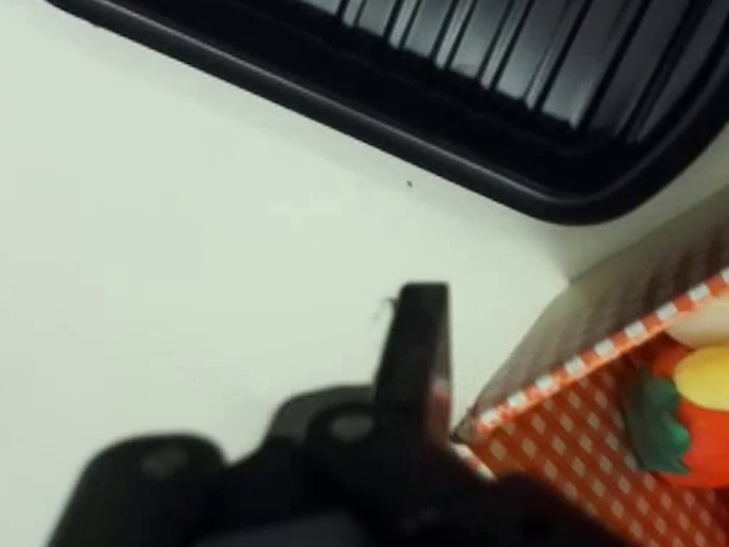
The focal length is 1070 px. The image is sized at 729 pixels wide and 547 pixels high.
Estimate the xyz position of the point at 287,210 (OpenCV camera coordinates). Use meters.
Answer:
(-0.029, -0.025, 0.418)

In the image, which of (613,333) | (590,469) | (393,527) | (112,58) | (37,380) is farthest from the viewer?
(37,380)

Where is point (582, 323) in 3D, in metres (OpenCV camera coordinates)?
(0.068, 0.016, 0.328)

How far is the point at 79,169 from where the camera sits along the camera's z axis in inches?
17.00

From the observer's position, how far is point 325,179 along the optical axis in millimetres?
408

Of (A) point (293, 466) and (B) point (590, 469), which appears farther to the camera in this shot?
(B) point (590, 469)

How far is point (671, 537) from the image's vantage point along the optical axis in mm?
372

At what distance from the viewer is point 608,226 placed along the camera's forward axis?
1.267ft

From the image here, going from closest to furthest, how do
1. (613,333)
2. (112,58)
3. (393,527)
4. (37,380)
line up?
(393,527) → (613,333) → (112,58) → (37,380)

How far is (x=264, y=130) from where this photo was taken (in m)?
0.40

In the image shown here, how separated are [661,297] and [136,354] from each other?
0.830ft

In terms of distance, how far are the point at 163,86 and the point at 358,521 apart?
0.32 m

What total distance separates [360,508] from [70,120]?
1.125 ft

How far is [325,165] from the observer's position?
0.40m

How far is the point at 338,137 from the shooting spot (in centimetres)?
39.7

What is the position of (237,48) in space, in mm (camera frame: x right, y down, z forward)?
(-42, -76, 364)

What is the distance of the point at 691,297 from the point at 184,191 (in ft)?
0.71

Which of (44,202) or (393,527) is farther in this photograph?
(44,202)

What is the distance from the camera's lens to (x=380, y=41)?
36.9 centimetres

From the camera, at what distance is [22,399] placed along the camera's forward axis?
50.2 cm

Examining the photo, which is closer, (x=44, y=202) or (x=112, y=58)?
(x=112, y=58)

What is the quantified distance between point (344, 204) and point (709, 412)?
15.6cm
